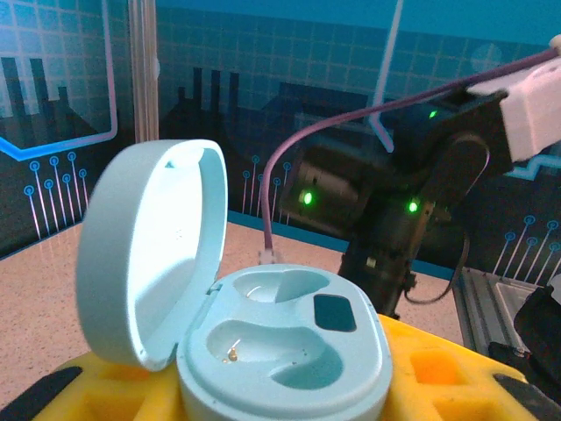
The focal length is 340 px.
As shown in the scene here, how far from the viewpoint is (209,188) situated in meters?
0.091

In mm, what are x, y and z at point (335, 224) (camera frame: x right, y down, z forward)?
(44, 12, 275)

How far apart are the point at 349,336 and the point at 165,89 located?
791mm

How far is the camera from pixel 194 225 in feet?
0.301

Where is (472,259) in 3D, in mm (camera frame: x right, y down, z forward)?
(376, 96, 664)

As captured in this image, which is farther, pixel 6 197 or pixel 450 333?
pixel 6 197

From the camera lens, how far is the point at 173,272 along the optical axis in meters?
0.081

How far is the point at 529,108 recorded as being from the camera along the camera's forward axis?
0.748ft

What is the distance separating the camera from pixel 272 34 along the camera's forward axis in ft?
2.093

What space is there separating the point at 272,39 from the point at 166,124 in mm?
310

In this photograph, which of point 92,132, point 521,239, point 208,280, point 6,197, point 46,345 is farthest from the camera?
point 92,132

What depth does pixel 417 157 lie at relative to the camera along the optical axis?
0.245 metres

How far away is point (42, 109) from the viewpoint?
567 mm

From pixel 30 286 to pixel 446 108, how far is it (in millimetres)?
573

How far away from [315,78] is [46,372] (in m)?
0.599

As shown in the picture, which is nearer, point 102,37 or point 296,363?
point 296,363

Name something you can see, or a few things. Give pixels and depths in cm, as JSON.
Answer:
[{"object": "lid", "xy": [150, 250], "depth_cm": 7.0}]

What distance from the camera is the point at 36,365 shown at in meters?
0.377
